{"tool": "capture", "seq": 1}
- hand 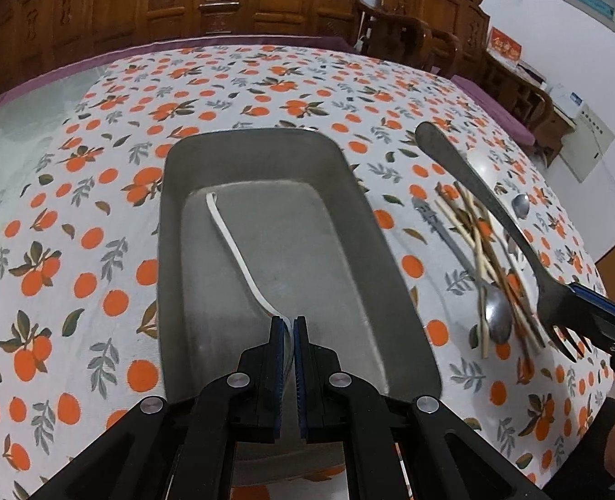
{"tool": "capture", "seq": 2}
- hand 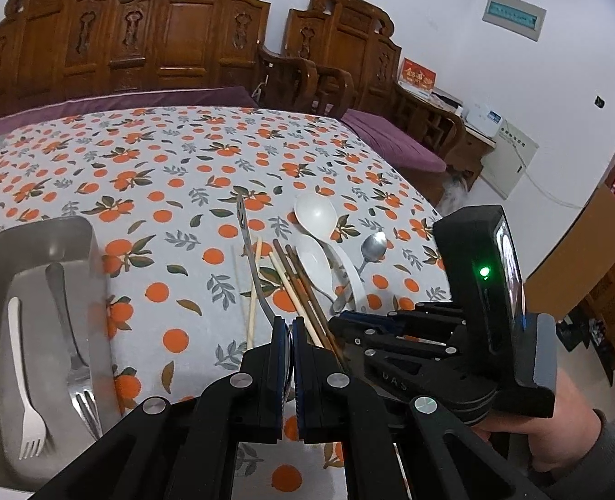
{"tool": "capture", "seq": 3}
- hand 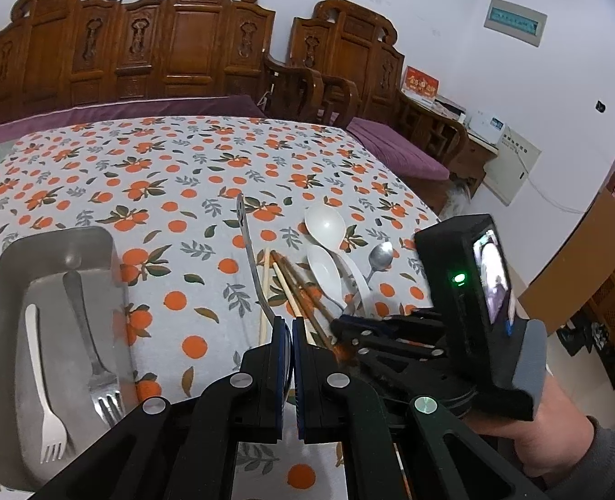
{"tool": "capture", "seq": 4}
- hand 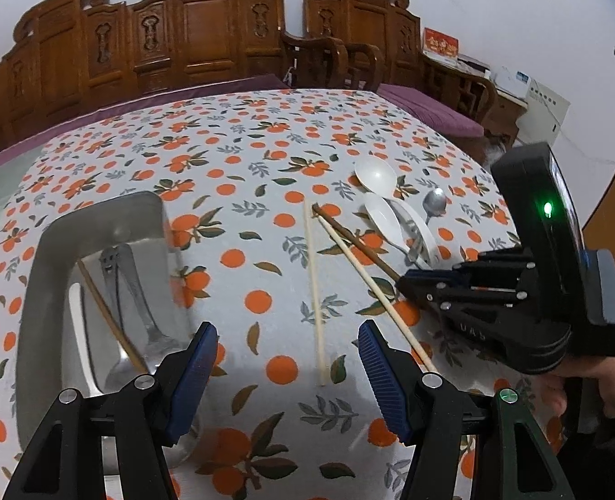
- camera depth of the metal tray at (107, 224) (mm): 207
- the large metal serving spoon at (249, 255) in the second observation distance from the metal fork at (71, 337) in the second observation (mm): 188
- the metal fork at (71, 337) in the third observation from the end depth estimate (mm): 153
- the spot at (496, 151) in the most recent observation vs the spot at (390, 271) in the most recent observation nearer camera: spot at (390, 271) in the most recent observation
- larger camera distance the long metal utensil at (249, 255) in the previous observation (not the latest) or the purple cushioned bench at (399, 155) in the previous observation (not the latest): purple cushioned bench
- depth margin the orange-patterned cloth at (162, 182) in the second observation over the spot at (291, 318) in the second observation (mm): 79
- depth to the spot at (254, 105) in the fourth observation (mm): 503
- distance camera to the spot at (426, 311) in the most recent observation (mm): 220
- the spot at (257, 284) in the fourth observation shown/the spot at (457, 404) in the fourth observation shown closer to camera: spot at (457, 404) in the fourth observation shown
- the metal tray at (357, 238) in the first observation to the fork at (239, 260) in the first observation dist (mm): 80
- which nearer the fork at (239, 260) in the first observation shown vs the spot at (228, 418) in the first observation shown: spot at (228, 418) in the first observation shown
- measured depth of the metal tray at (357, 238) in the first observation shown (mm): 186
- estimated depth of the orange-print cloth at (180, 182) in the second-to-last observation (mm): 356
